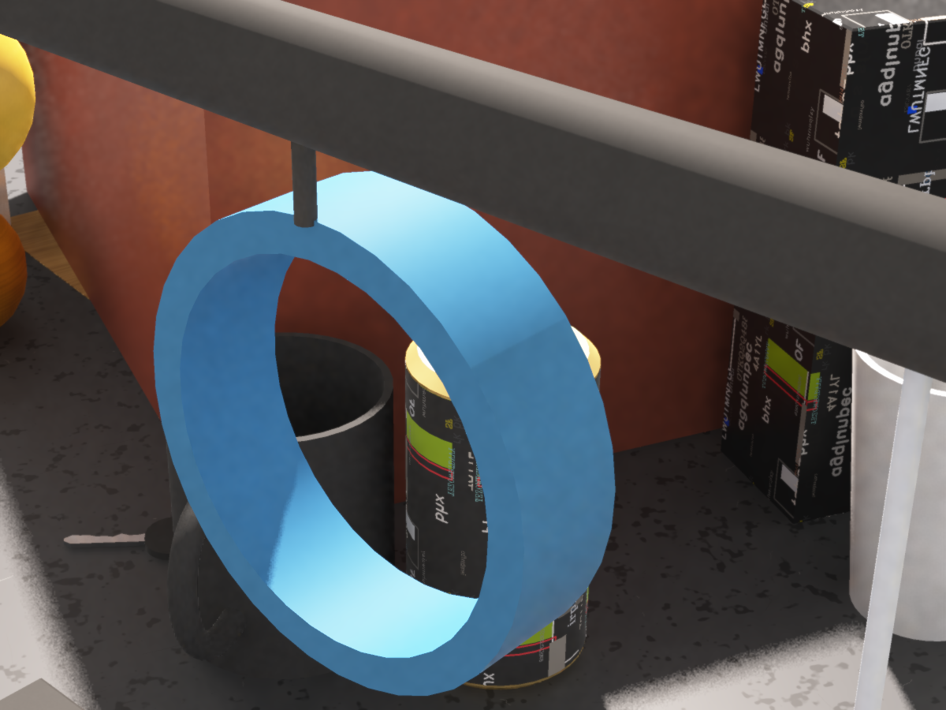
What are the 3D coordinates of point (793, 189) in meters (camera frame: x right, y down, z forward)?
(0.038, -0.020, 0.205)

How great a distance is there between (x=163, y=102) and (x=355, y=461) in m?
0.170

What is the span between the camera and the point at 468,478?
56.5cm

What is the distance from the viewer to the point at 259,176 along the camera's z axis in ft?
2.044

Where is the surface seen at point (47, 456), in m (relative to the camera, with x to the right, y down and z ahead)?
(-0.185, 0.044, 0.745)

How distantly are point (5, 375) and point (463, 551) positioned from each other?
1.058 ft

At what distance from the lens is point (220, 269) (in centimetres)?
29.9

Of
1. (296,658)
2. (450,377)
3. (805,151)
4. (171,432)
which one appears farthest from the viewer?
(805,151)

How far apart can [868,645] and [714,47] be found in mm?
486

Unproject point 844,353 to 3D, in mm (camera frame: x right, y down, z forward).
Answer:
(146, -1, 673)

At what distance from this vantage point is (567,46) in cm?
65.4

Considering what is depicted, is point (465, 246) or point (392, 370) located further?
point (392, 370)

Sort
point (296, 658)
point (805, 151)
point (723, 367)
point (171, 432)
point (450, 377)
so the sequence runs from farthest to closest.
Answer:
1. point (723, 367)
2. point (805, 151)
3. point (296, 658)
4. point (171, 432)
5. point (450, 377)

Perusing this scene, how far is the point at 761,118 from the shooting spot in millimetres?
677

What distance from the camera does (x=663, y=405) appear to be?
753 millimetres

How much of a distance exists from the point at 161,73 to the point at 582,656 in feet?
1.291

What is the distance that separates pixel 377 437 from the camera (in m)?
0.590

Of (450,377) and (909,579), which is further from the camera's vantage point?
(909,579)

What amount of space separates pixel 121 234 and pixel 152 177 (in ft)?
0.287

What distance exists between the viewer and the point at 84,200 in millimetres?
844

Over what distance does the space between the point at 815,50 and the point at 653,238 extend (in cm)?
43.9

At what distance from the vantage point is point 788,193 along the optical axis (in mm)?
205
